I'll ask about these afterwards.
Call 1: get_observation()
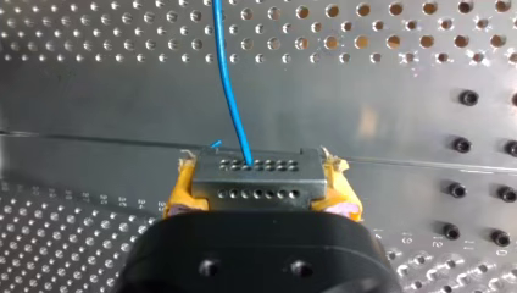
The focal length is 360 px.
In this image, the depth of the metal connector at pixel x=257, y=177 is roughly 11.2 cm.
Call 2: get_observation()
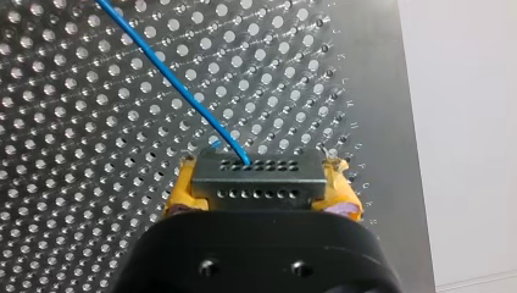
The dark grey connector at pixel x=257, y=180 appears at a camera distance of 11.5 cm.
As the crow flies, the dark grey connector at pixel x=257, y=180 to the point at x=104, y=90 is 24.3 cm.
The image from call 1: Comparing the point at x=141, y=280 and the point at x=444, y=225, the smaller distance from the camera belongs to the point at x=141, y=280.
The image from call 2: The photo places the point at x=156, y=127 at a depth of 32.2 cm.
